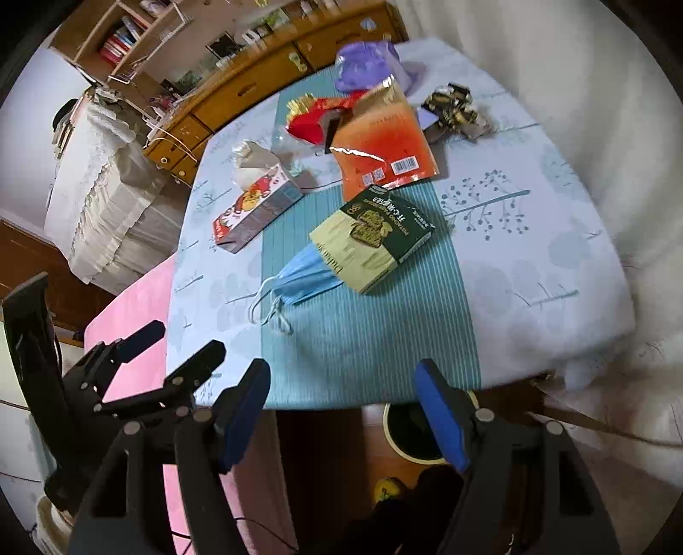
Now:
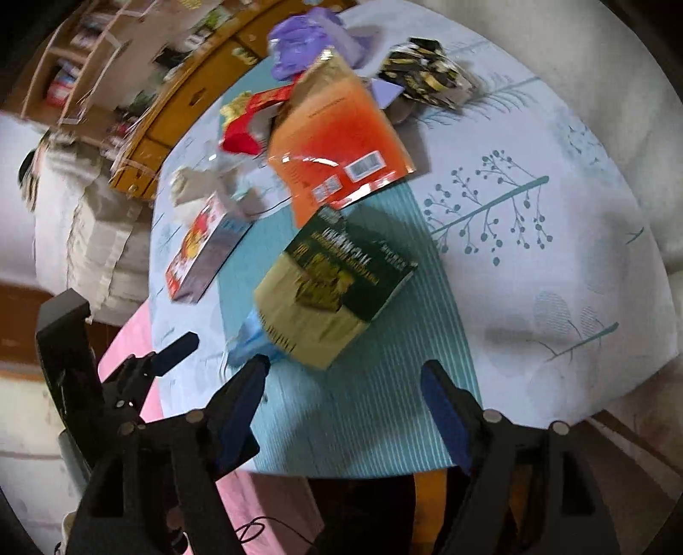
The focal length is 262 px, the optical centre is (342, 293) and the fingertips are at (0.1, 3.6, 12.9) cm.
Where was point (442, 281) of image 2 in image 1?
[449, 247]
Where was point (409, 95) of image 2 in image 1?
[442, 124]
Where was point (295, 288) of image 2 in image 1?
[349, 229]
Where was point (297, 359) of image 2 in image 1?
[341, 279]
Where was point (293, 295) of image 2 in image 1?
[348, 233]
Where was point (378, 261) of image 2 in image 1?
[409, 220]
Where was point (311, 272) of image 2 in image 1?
[363, 220]
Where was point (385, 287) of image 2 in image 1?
[412, 238]
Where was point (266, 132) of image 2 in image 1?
[326, 129]
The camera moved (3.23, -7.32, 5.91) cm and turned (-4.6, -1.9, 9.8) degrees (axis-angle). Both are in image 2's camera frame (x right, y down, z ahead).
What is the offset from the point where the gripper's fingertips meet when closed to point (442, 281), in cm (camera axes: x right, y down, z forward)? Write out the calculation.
Same point in image 1: (449, 247)
Lens distortion: too large to triangulate
Estimated depth ≈ 16.7 cm
Right of the camera ≈ 6.7 cm
Down from the camera ≈ -0.8 cm
From the fingertips = (right, down, depth) − fingertips = (6.7, -0.8, 16.7) − (0.1, 3.6, 12.9) = (6.6, -4.4, 3.8) cm
Would closing now pinch that exact spot? no
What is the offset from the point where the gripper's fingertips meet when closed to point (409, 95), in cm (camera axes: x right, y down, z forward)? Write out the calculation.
Same point in image 1: (442, 124)
Lens distortion: too large to triangulate
Estimated depth ≈ 16.2 cm
Right of the camera ≈ 5.4 cm
Down from the camera ≈ -16.0 cm
From the fingertips = (right, down, depth) − fingertips = (5.4, -16.0, 16.2) − (0.1, 3.6, 12.9) = (5.3, -19.6, 3.3) cm
Would closing now pinch that exact spot? no
